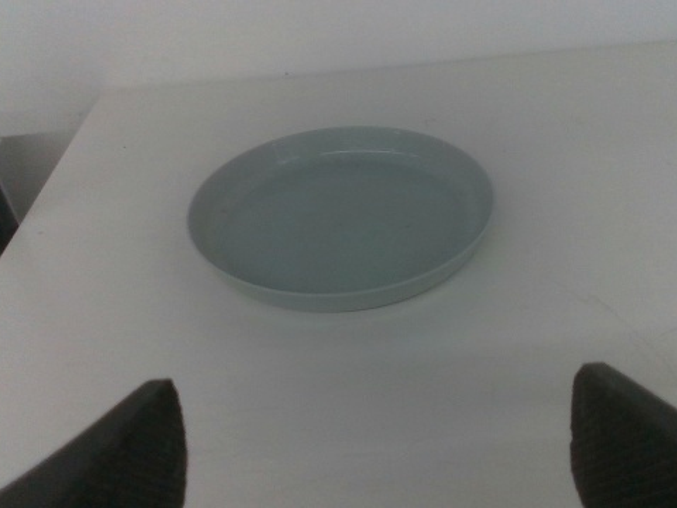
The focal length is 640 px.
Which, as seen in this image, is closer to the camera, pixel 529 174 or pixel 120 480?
pixel 120 480

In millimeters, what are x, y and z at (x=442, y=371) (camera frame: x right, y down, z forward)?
(48, 55, 294)

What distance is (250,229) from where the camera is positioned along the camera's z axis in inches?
15.89

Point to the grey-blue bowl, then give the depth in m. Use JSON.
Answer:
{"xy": [342, 213], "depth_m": 0.408}

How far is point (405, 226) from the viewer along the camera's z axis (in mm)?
391

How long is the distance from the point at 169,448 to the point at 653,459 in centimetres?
7.7

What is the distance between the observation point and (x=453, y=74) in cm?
59.1

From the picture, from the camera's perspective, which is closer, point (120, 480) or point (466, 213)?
point (120, 480)

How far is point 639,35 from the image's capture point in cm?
58.1

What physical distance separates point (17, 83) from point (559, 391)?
1.831 feet

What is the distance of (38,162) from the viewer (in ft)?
2.142

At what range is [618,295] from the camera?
0.324m

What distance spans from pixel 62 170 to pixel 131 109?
0.114 meters

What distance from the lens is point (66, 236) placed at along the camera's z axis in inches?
16.44

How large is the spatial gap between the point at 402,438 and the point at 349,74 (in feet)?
1.397

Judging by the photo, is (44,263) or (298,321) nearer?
(298,321)

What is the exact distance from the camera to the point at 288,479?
0.256 m

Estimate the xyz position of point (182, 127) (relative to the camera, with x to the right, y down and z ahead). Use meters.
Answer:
(-0.131, -0.106, 0.544)
